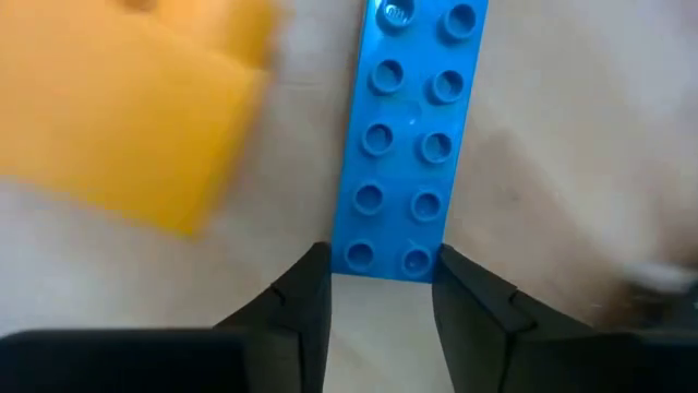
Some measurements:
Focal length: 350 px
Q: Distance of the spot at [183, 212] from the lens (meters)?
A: approx. 0.075 m
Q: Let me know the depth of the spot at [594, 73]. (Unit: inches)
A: approx. 4.9 in
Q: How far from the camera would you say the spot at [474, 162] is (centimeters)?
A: approx. 11.9 cm
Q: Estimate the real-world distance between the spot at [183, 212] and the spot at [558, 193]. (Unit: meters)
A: approx. 0.123 m
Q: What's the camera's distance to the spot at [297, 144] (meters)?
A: approx. 0.107 m
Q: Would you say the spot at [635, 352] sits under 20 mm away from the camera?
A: no
